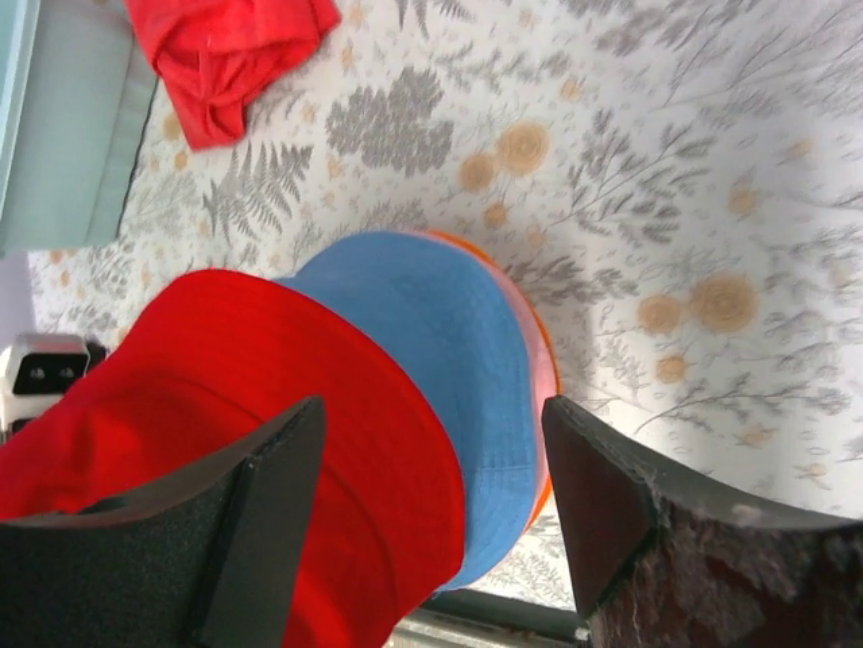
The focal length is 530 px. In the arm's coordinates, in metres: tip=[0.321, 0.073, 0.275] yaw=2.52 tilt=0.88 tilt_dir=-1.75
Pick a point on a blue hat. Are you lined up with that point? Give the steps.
Blue hat: at (414, 293)
Going straight down, the gripper lands at: (610, 321)
Gap right in the picture ≈ -0.075 m
Gap up in the picture ≈ 0.025 m
Picture right, in the arm's axes = (cos(yaw), sin(yaw)) = (cos(2.52), sin(2.52)) = (-0.813, 0.582)
Picture up, in the arm's axes = (-sin(yaw), cos(yaw)) = (-0.582, -0.813)
Move = gap right × picture right + gap up × picture up = -0.075 × (-0.813, 0.582) + 0.025 × (-0.582, -0.813) = (0.046, -0.064) m
Target = tip + move = (0.321, 0.073) + (0.046, -0.064) = (0.367, 0.009) m
Length of the move = √(0.046² + (-0.064)²) = 0.079 m
Lined up (within 0.02 m)? 0.079 ≥ 0.02, so no
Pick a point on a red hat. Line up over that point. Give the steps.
Red hat: at (229, 347)
Going straight down, the gripper lands at: (610, 321)
Gap right in the picture ≈ -0.112 m
Gap up in the picture ≈ 0.005 m (as if seen from straight overhead; perspective puts the point's pixel below the landing spot)
Picture right, in the arm's axes = (cos(yaw), sin(yaw)) = (cos(2.52), sin(2.52)) = (-0.813, 0.582)
Picture up, in the arm's axes = (-sin(yaw), cos(yaw)) = (-0.582, -0.813)
Move = gap right × picture right + gap up × picture up = -0.112 × (-0.813, 0.582) + 0.005 × (-0.582, -0.813) = (0.088, -0.069) m
Target = tip + move = (0.321, 0.073) + (0.088, -0.069) = (0.409, 0.004) m
Length of the move = √(0.088² + (-0.069)²) = 0.112 m
Lined up already (within 0.02 m)? 0.112 ≥ 0.02, so no
